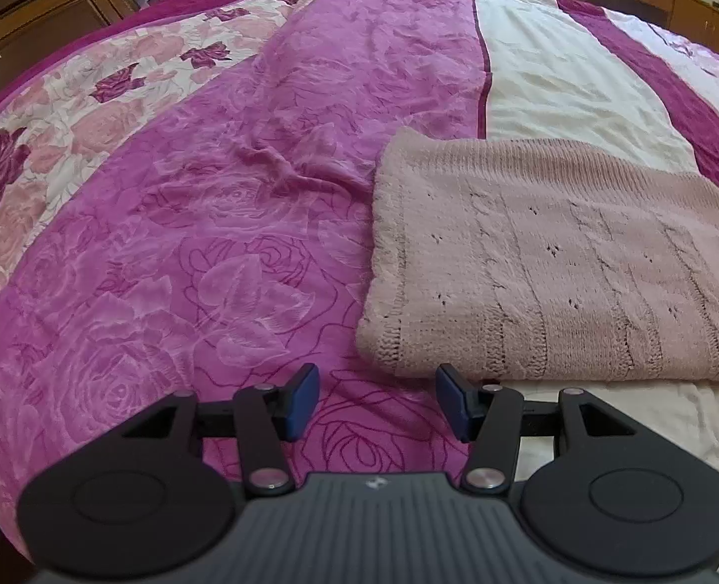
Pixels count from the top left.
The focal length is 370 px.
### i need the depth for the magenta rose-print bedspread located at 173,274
237 millimeters

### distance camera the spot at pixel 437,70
402 millimeters

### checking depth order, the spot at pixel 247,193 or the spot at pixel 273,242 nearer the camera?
The spot at pixel 273,242

